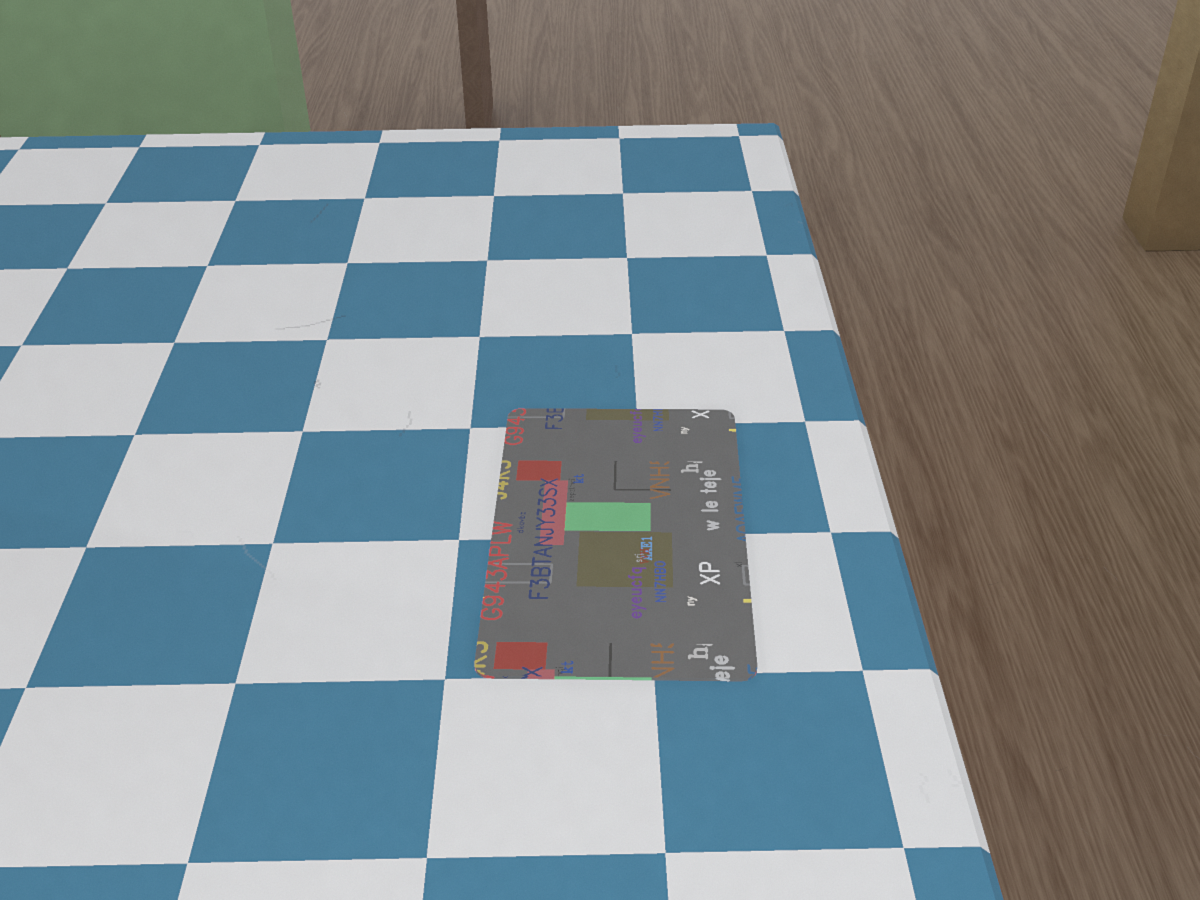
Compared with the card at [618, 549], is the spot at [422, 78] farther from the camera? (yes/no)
Yes.
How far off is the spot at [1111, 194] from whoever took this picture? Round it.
2.4 meters or so.
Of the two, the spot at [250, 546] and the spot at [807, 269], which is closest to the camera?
It's the spot at [250, 546].
